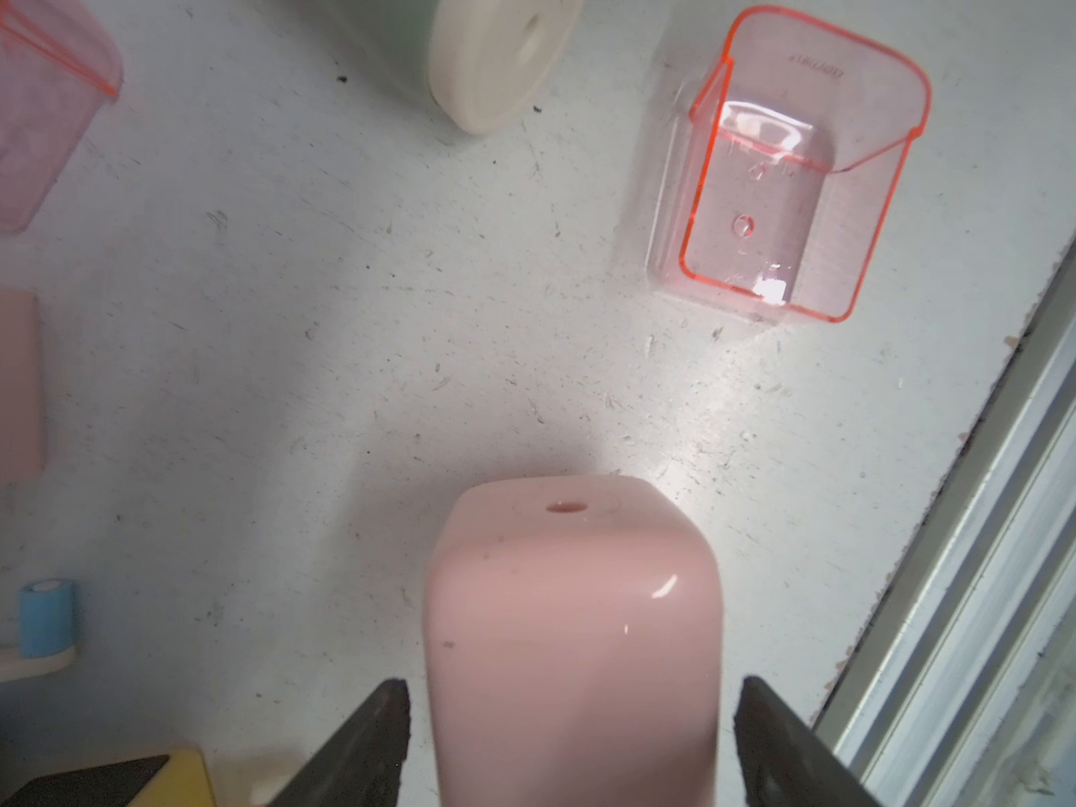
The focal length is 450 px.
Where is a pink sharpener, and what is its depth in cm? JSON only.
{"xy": [571, 615], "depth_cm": 7.8}
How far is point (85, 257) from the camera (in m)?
0.134
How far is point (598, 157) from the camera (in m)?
0.141
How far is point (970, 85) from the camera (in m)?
0.148
